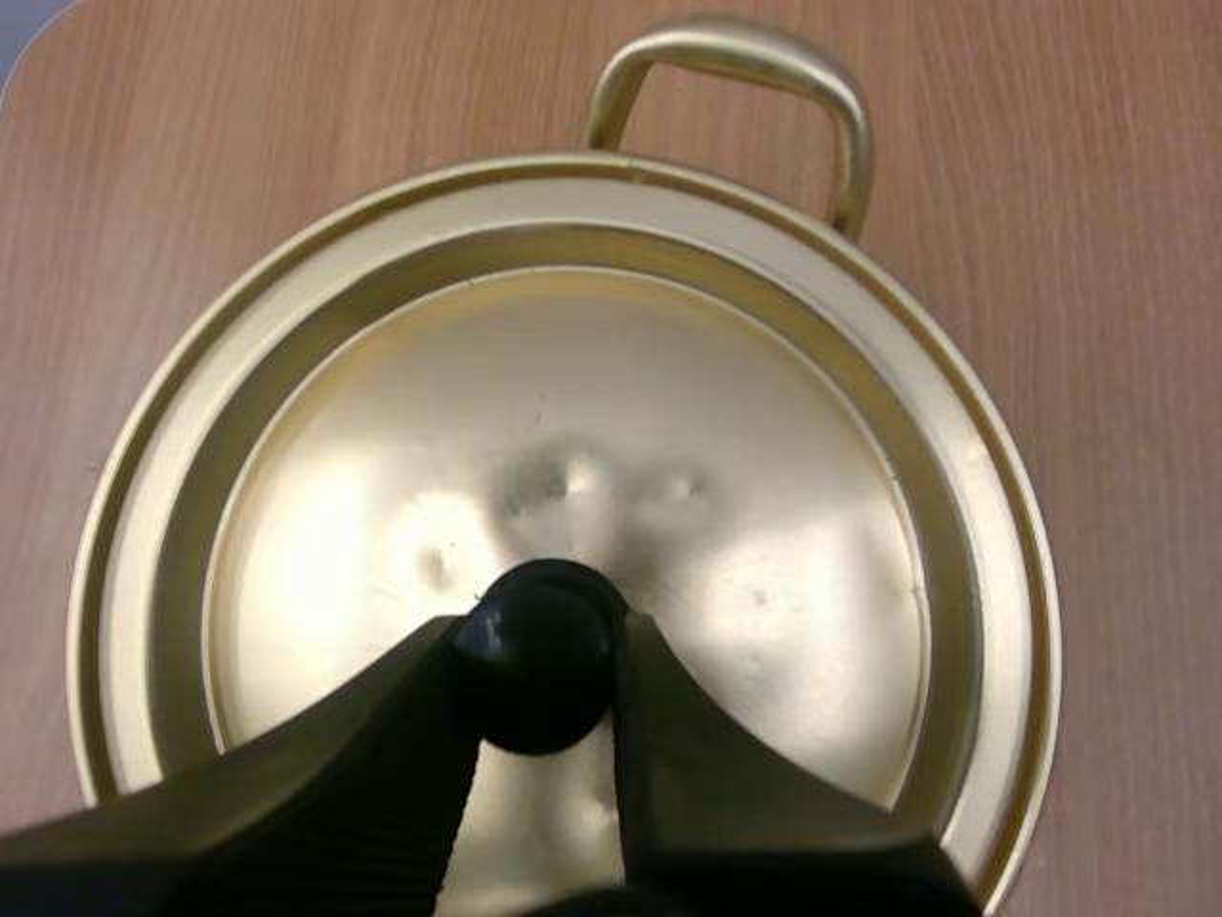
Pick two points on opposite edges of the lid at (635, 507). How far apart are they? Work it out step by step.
Real size: about 18.0 cm
Endpoints: (118, 447), (1047, 556)
Apparent size = sqrt((1047 - 118)^2 + (556 - 447)^2) = 935 px
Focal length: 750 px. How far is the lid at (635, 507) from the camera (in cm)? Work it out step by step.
Distance = focal length * real size / apparent size = 750 * 18.0 / 935 = 14.4 cm
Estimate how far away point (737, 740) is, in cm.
7.6
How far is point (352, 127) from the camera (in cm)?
24.9
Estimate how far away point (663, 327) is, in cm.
15.2
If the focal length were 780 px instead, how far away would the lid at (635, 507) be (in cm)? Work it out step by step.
Distance = focal length * real size / apparent size = 780 * 18.0 / 935 = 15.0 cm
